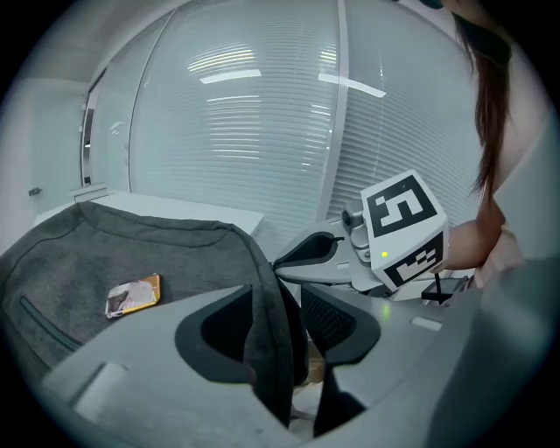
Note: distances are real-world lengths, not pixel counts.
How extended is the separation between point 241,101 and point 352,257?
0.596m

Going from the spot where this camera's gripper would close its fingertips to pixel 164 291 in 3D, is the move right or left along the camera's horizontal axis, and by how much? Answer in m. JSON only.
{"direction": "left", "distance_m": 0.132}

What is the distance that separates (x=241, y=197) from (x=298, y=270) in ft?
1.402

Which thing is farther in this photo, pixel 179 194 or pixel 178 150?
pixel 179 194

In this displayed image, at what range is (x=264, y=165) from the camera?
460 mm

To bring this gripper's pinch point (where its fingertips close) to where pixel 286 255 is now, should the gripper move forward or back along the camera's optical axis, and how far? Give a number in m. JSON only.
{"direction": "forward", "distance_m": 0.070}

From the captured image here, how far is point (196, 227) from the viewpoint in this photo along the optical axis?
0.677 ft

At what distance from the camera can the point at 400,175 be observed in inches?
3.77

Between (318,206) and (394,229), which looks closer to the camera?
(394,229)

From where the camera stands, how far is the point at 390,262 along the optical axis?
72 millimetres

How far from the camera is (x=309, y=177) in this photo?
459mm

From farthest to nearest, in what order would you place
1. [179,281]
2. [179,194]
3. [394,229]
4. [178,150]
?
[179,194], [178,150], [179,281], [394,229]

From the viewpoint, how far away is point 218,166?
47.5 centimetres

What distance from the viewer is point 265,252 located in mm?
582

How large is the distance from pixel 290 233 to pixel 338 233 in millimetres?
389

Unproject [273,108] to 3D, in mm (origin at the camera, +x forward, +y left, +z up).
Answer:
(386, 25, 404)

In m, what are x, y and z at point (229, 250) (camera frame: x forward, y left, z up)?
(0.175, 0.071, -0.040)

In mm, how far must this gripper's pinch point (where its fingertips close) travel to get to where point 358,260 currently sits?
72

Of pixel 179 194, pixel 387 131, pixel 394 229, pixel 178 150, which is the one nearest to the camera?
pixel 394 229

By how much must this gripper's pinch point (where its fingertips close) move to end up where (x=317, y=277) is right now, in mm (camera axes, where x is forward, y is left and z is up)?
(25, -32, -8)

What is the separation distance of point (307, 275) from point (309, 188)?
0.386 m

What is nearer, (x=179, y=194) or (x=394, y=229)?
(x=394, y=229)

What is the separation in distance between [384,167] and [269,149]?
43.8 cm

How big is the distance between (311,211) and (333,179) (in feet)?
0.473

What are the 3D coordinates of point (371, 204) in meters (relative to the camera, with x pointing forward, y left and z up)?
(0.110, -0.086, 0.017)

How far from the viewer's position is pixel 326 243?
166mm

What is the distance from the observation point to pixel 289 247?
0.190 metres
